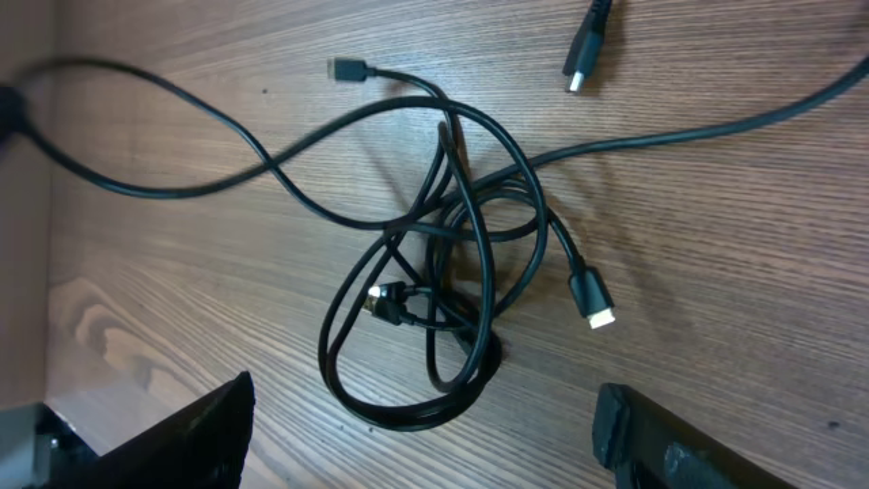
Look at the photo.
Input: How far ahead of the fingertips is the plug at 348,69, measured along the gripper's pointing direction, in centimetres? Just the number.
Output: 28.8
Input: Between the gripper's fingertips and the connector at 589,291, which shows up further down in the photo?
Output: the gripper's fingertips
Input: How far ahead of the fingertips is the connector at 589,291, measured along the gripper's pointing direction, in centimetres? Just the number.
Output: 12.8
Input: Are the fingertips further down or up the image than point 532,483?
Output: up
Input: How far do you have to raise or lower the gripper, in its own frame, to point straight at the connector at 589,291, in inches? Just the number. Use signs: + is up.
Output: -1.9
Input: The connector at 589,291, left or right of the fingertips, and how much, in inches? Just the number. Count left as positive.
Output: -3.3
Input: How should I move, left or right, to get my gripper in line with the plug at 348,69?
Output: left
